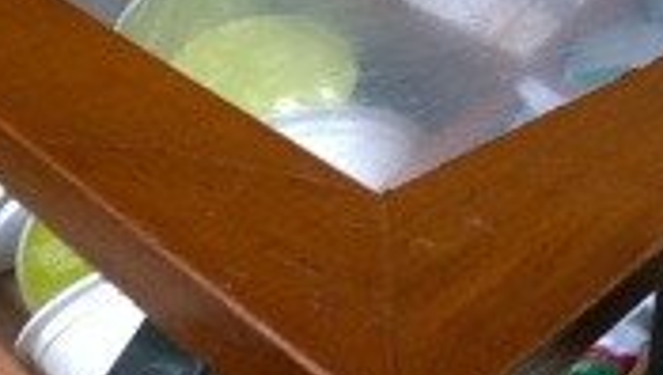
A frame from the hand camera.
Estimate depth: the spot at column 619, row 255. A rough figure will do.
Roughly 3 inches
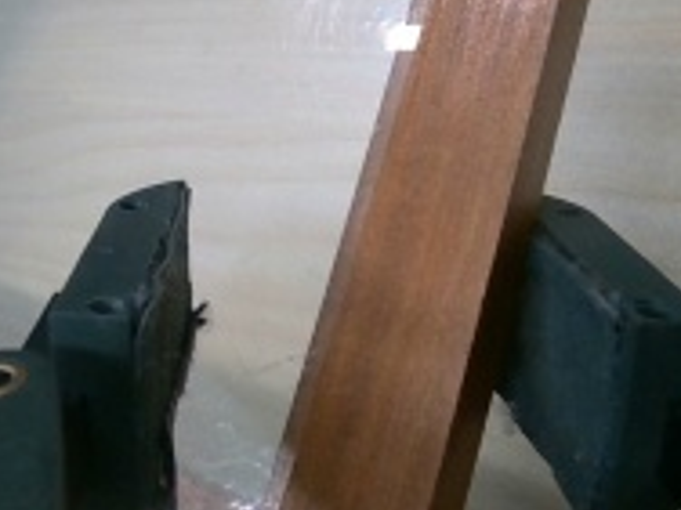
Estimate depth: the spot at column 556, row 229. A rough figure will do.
Roughly 3 inches
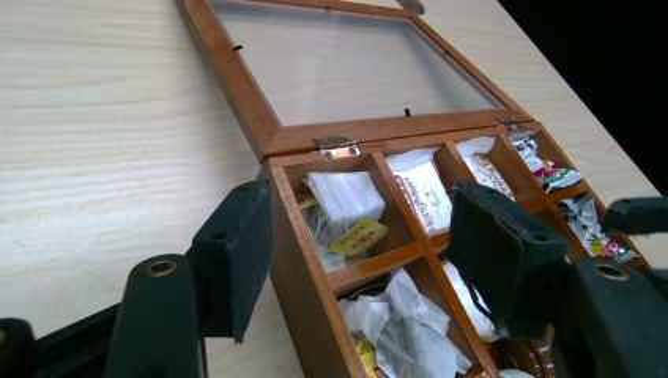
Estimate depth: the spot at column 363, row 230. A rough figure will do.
Roughly 7 inches
